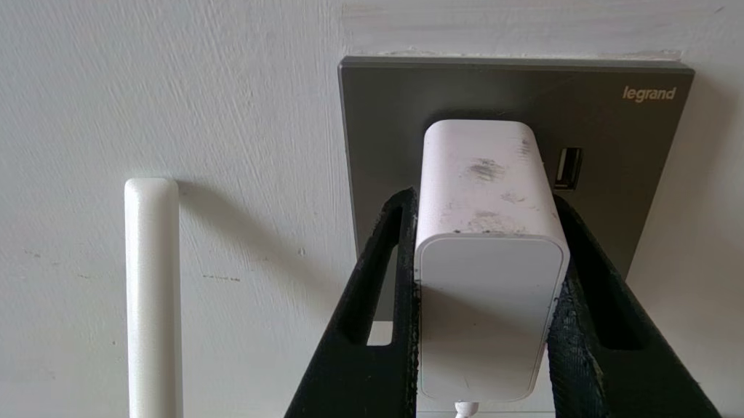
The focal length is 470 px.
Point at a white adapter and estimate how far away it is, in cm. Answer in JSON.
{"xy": [486, 247], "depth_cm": 9.2}
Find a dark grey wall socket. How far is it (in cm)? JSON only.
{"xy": [406, 110], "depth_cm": 12.0}
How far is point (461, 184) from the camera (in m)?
0.103
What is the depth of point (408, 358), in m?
0.078
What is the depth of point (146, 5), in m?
0.116
